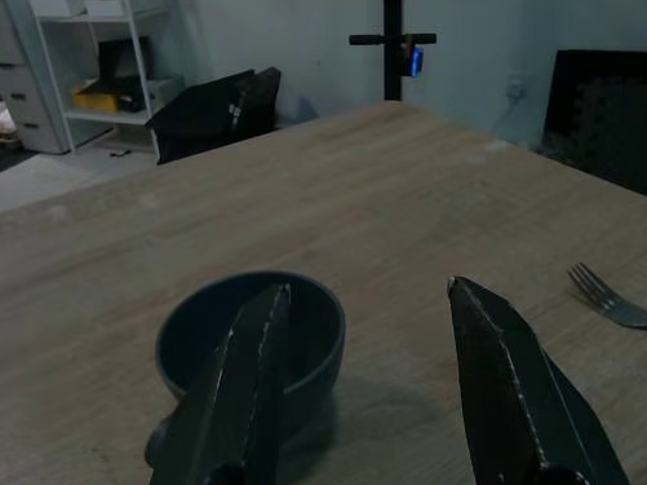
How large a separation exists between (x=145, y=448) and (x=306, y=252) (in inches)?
7.68

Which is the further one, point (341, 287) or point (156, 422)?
point (341, 287)

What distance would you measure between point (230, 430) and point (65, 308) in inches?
14.94

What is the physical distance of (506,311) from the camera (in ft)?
0.294

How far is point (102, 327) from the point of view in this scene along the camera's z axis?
37.8cm

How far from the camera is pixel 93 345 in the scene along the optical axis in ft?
1.193

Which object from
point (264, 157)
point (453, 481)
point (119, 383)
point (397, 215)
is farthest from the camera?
point (264, 157)

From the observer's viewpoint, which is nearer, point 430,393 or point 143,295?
point 430,393

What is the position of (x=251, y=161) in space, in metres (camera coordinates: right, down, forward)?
(-0.080, -0.090, 0.594)

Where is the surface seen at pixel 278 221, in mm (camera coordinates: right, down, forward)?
(-40, -18, 479)

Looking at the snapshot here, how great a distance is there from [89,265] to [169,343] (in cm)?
21.4

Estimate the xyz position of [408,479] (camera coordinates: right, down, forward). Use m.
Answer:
(0.042, 0.116, 0.263)

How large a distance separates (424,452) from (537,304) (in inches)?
5.67

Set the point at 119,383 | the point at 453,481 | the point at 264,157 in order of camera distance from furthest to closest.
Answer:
1. the point at 264,157
2. the point at 119,383
3. the point at 453,481

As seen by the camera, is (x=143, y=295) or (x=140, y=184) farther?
(x=140, y=184)

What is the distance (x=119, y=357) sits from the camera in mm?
352

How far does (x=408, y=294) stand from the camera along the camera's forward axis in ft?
1.249

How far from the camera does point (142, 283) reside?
1.369 feet

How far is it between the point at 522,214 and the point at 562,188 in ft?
0.214

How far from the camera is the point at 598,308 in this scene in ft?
1.157

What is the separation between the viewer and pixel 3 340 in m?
0.377

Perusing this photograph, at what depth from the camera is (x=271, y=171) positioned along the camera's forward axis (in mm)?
570

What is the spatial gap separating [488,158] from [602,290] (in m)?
0.226
